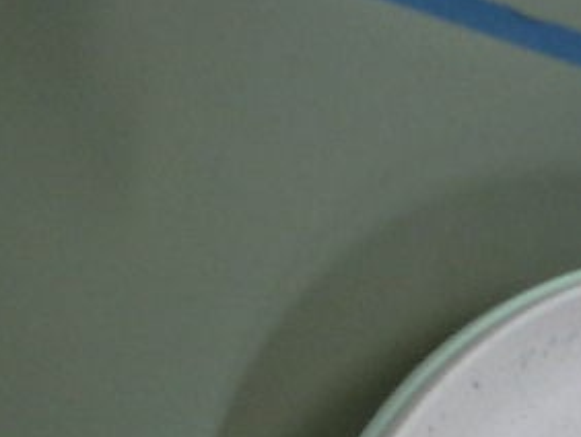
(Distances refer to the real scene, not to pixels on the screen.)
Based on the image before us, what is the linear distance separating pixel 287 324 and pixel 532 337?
6.7 centimetres

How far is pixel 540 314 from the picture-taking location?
0.259 meters

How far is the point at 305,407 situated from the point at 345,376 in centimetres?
1.4

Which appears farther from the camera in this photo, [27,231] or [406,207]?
[406,207]

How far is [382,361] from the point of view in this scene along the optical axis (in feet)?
0.895

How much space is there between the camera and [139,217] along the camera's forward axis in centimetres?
24.8

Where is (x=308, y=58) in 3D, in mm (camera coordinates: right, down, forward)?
(5, -44, 262)

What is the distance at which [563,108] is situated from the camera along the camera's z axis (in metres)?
0.290

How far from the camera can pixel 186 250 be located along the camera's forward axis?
253 millimetres

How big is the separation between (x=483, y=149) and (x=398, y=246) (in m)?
0.039

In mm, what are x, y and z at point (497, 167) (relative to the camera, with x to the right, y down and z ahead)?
(61, -15, 282)

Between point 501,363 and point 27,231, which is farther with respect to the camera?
point 501,363

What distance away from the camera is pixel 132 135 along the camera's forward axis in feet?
0.809

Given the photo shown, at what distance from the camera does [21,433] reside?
243 mm

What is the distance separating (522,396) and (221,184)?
103 mm

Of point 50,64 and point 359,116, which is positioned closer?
point 50,64

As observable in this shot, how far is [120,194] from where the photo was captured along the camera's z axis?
24.7 centimetres

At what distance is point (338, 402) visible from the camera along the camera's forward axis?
0.270m

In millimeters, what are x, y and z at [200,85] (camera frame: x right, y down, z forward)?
(-24, -35, 252)

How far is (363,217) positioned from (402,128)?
0.091ft

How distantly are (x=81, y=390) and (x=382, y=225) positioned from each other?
93 millimetres
